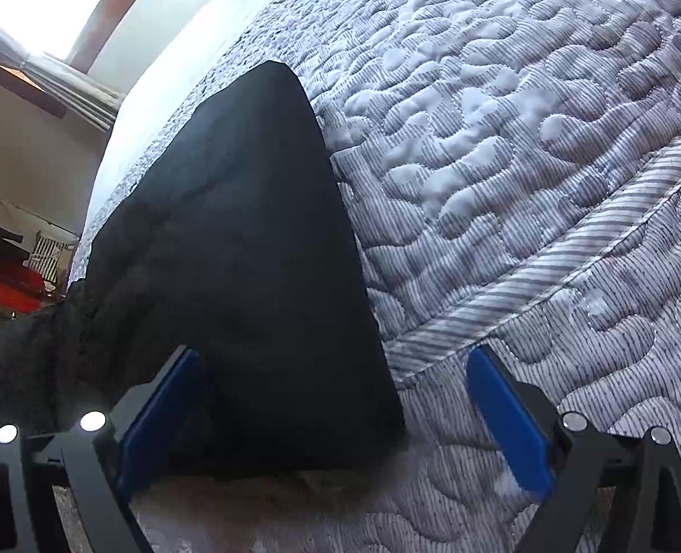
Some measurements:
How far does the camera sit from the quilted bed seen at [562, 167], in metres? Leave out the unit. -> 0.112
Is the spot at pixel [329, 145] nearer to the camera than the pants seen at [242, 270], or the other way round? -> pants seen at [242, 270]
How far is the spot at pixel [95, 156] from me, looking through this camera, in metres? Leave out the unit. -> 1.842
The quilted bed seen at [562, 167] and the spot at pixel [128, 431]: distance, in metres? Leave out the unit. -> 0.166
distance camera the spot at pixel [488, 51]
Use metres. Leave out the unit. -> 0.136
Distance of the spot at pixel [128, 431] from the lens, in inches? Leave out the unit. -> 2.8
